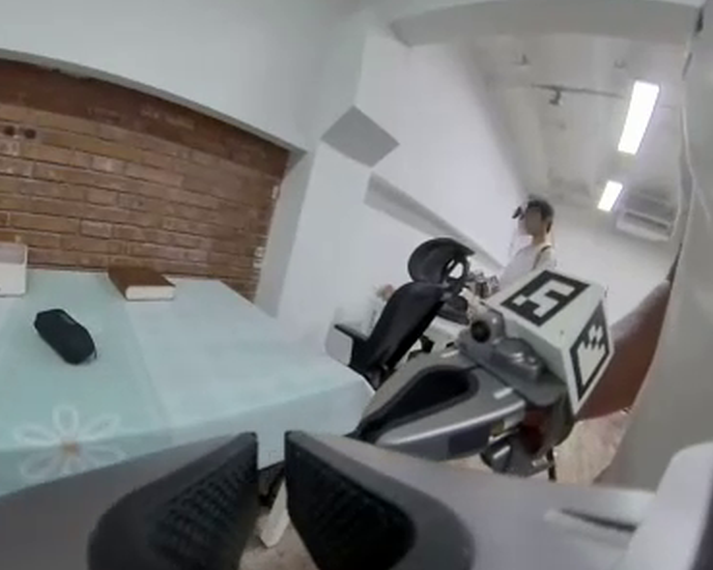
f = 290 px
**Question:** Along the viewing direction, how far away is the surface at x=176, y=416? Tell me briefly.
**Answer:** Close to 13.7 inches.

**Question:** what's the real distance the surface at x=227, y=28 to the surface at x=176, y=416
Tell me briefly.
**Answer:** 48.9 inches or so.

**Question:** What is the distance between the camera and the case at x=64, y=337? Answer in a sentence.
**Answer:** I'd estimate 12.7 inches.

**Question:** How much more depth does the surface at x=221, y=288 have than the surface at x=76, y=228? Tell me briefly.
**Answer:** About 14.7 inches further away.

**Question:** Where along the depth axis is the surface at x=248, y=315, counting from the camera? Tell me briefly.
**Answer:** Looks like 34.0 inches.

